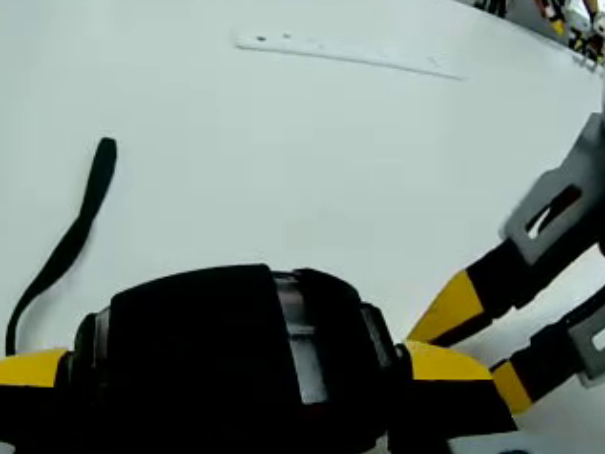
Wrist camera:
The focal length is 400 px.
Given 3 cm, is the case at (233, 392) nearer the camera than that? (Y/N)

N

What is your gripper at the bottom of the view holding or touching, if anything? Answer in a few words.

A black case-like object

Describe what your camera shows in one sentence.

A black case-like object with a dark strap trailing from it is between yellow-tipped gripper fingers over a white surface, with another pair of yellow-tipped jaws at the right and a thin white strip lying farther back.

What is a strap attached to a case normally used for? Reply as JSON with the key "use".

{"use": "carrying or holding the case"}

